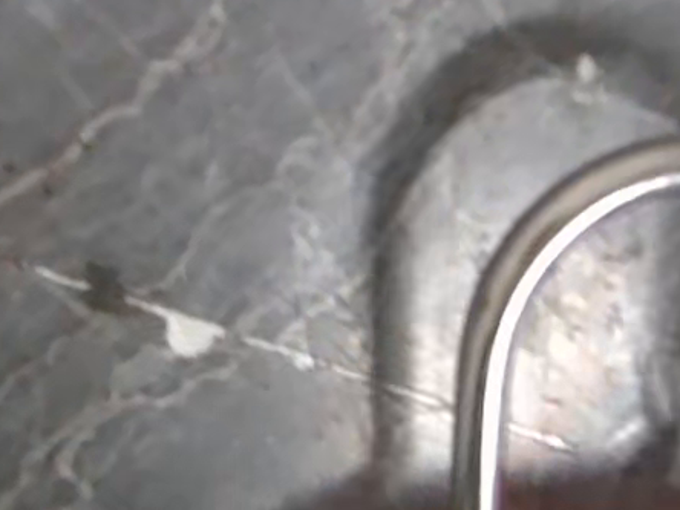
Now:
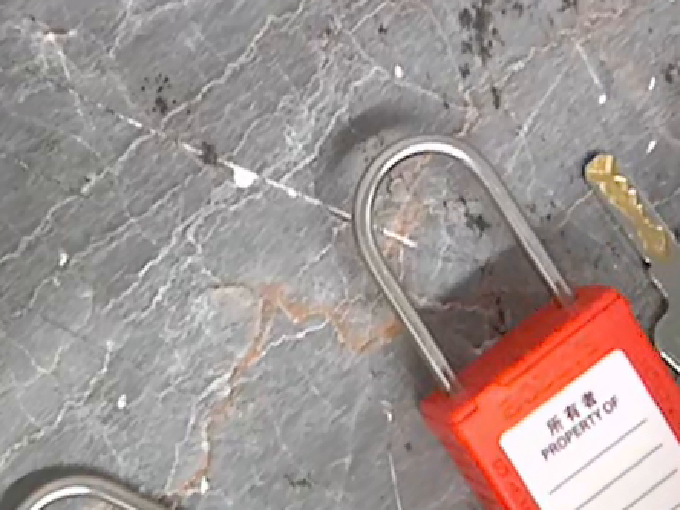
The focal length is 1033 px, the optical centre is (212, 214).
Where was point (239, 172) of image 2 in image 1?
[179, 325]
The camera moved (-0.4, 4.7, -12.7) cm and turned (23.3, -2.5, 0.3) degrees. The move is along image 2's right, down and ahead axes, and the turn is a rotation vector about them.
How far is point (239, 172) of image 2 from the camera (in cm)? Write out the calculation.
In image 1: (179, 325)
Lens distortion: small
With the camera's turn undone = (179, 325) rotated by (-23.3, 2.5, -0.3) degrees = (225, 797)
Parallax in y = 797 - 172 = 625 px
Pixels from centre = 797 - 214 = 583 px
Depth = (focal length × move down - pixels from centre × move ahead) / parallax = (1033 × 4.7 - 583 × (-12.7)) / 625 = (4855.1 - (-7404.1)) / 625 = 12259.2 / 625 = 19.6 cm
